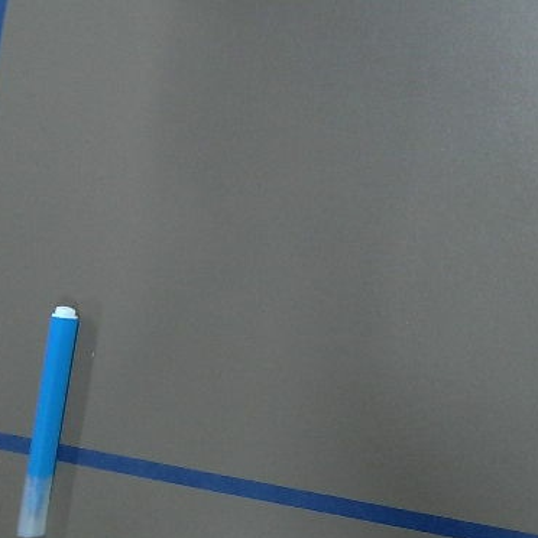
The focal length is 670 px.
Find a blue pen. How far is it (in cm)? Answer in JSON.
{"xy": [61, 336], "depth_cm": 39.0}
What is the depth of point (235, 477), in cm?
38.3
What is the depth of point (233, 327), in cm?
38.9
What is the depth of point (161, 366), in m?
0.393
